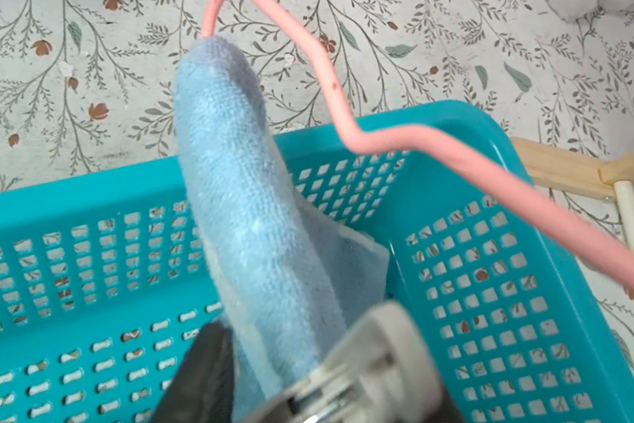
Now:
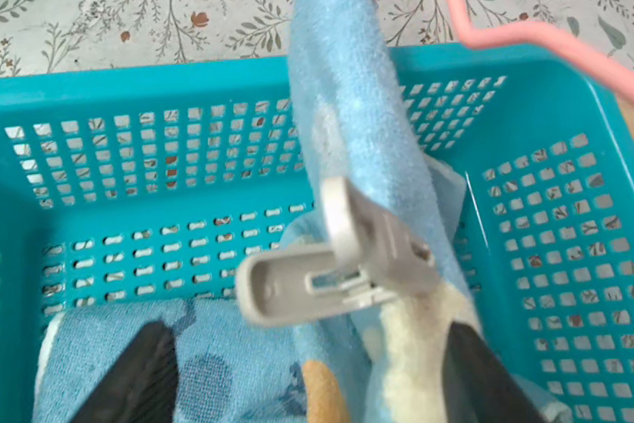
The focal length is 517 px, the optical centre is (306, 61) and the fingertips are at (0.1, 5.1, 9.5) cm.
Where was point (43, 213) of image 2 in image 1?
out of view
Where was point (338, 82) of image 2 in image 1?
[232, 203]
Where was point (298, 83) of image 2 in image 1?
[192, 193]
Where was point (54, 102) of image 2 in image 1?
out of view
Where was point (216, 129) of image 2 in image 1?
[109, 242]
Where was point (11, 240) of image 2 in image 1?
out of view
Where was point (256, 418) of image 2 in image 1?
out of view
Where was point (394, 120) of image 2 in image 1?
[298, 237]
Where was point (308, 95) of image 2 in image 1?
[202, 213]
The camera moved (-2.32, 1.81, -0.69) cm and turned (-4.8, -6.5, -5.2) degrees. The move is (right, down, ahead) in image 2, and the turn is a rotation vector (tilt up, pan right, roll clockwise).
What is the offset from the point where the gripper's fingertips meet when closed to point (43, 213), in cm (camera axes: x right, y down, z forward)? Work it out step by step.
In image 1: out of view, so can't triangulate
Depth ≈ 27.6 cm
Right of the camera ≈ -14.1 cm
Down from the camera ≈ 7.6 cm
Offset = (right, down, depth) - fingertips = (-14.1, 7.6, 27.6) - (0.1, 5.1, 9.5) = (-14.2, 2.5, 18.1) cm
Between the fingers? no
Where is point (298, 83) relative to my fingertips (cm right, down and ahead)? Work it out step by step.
In image 1: (192, 193)
Lens distortion: small
With the camera's turn undone = (192, 193) rotated by (4.8, 6.5, 5.2) degrees = (244, 138)
Shift in y = 138 - 83 = 55 px
Pixels from centre = 138 - 61 = 77 px
Depth = (focal length · move down - pixels from centre · move ahead) / shift = (517 · 1.81 - 77 · (-0.69)) / 55 = (935.77 - (-53.13)) / 55 = 988.9 / 55 = 18.0 cm
Right of the camera = (x - centre x) · depth / focal length = (298 - 306) · 18.0 / 517 = -0.3 cm
Down from the camera = (y - centre y) · depth / focal length = (83 - 61) · 18.0 / 517 = 0.8 cm
Offset = (right, down, depth) - fingertips = (-0.3, 0.8, 18.0) - (0.1, 5.1, 9.5) = (-0.4, -4.3, 8.5) cm
Between the fingers? no
